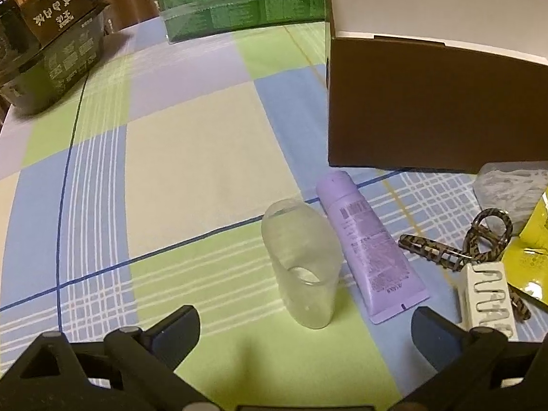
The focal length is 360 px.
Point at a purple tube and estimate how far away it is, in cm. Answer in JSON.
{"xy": [390, 287], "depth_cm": 23.1}
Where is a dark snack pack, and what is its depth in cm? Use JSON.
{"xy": [38, 35], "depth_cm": 29.0}
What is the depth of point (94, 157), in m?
0.32
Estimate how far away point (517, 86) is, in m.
0.21
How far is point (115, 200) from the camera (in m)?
0.29
